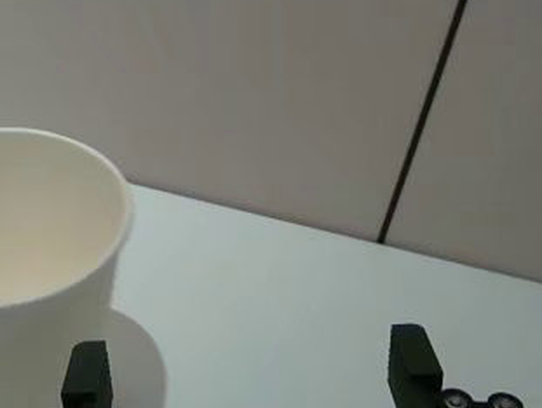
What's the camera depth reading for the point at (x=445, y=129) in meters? About 0.353m.
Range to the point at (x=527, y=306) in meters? Maybe 0.393m.
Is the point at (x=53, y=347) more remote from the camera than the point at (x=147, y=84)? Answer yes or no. no
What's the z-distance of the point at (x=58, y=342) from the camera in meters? 0.221m from the camera.
